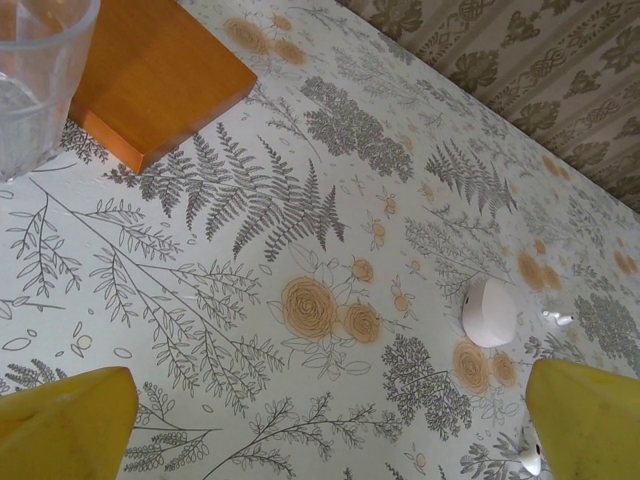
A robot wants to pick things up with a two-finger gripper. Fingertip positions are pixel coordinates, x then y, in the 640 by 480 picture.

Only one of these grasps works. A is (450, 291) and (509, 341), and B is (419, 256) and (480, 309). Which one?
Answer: A

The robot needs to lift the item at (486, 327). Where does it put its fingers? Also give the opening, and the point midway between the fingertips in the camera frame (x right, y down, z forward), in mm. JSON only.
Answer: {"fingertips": [[475, 270], [486, 369]], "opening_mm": 90, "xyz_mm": [132, 63, 326]}

